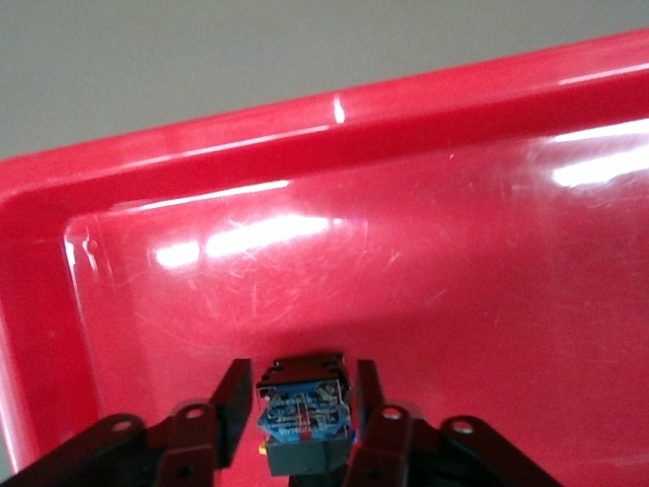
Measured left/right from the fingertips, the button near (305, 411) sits 0.2 cm to the right.
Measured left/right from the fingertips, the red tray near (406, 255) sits 4.3 cm to the right.
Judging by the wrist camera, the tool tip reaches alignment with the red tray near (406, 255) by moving up.
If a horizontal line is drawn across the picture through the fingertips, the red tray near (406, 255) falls above it.
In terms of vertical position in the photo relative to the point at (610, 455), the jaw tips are further up.
